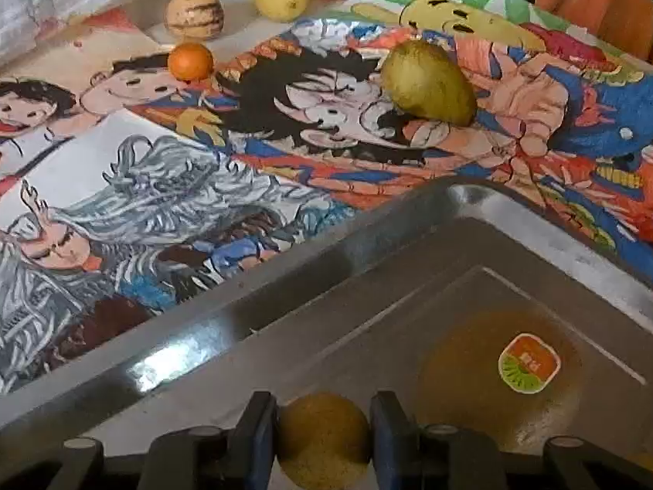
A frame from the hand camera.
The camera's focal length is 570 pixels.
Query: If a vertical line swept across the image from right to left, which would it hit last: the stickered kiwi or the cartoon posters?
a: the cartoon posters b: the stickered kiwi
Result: a
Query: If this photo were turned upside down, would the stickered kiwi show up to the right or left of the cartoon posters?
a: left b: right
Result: a
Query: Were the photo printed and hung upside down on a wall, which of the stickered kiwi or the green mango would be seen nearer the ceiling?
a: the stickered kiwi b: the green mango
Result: a
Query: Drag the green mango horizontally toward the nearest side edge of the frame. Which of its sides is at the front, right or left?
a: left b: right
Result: b
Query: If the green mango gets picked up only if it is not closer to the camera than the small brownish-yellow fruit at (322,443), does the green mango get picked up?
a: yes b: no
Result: a
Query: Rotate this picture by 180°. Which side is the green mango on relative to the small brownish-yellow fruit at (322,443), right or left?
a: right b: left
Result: b
